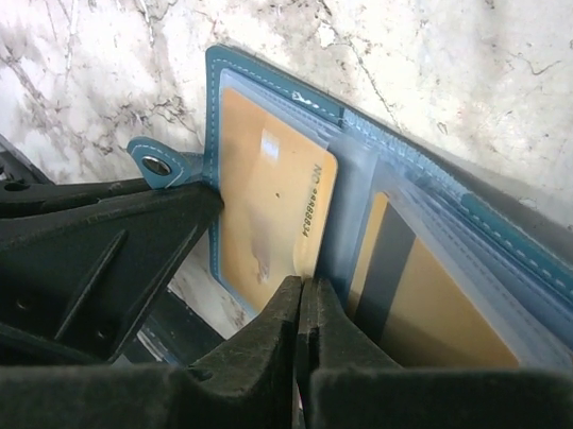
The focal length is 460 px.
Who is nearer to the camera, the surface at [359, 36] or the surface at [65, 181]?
the surface at [359, 36]

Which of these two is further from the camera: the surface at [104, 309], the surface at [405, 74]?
the surface at [104, 309]

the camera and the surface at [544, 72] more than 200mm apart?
no

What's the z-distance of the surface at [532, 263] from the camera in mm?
about 91mm

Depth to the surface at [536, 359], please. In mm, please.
about 91mm

